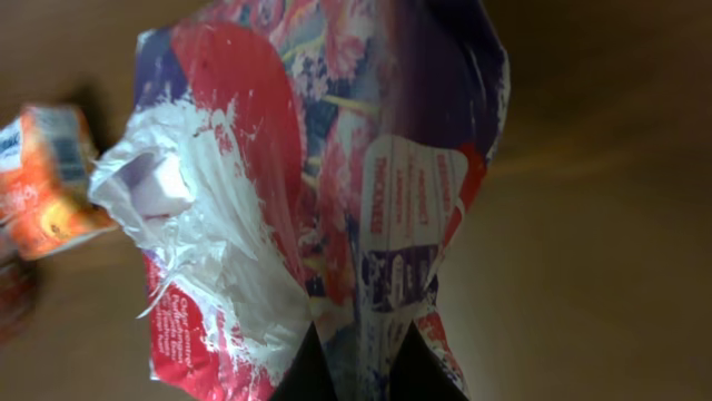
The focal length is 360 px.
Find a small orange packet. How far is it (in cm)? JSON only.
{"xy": [50, 216], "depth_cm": 19.3}
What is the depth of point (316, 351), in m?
0.067
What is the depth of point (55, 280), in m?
0.233
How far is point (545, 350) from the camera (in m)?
0.209
